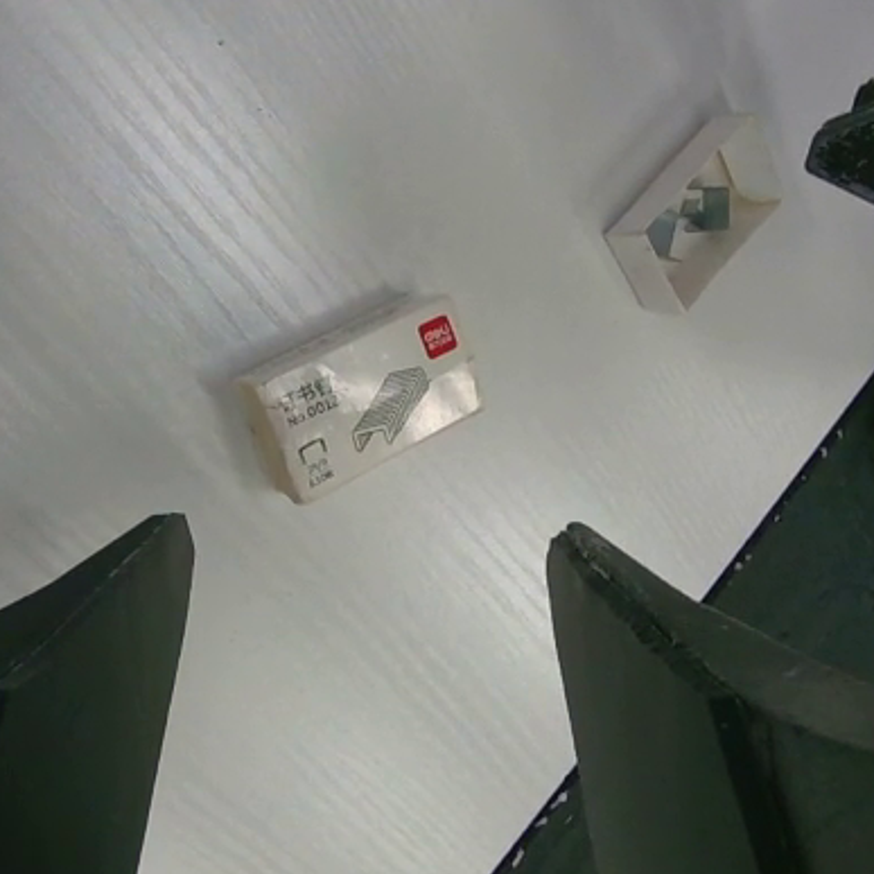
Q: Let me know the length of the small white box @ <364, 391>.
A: ~54 millimetres
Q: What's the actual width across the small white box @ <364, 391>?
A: ~31 millimetres
